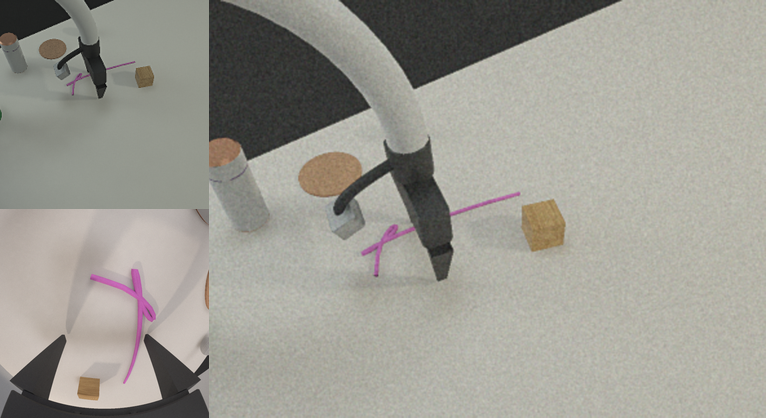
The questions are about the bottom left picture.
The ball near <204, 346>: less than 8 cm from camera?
No

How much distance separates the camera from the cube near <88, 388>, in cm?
About 16.2 cm

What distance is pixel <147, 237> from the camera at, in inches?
About 2.8 in

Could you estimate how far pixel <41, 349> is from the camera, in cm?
About 14.8 cm

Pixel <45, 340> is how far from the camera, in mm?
About 136 mm

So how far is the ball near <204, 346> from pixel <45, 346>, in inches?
About 12.6 in

